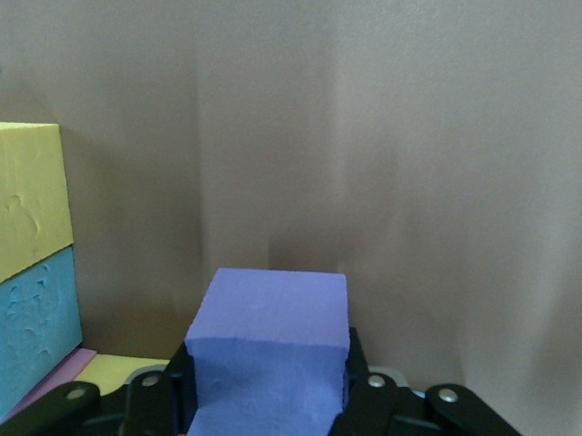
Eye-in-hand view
So how far away from us is the purple block located at <269, 355> in this picture in centimetres? Digits only. Answer: 13.2
In terms of distance from the camera, does the spot at <71, 189> exceed the spot at <315, 297>? Answer: yes
Please identify which of the spot at <528, 110> and the spot at <50, 343> is nearest the camera. Answer: spot at <528, 110>
How far into the scene is the spot at <496, 212>, counting from the camera in centimetres? Digits only. Answer: 18.1
